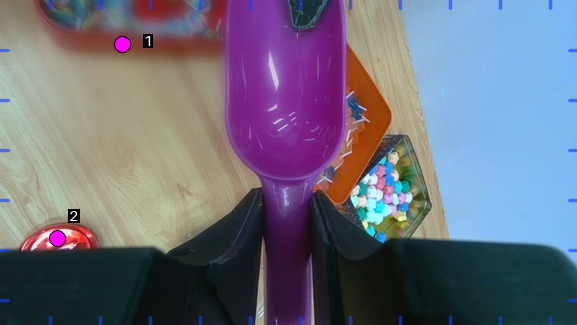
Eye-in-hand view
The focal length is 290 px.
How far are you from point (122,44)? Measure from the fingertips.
235 millimeters
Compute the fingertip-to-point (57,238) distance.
260 millimeters
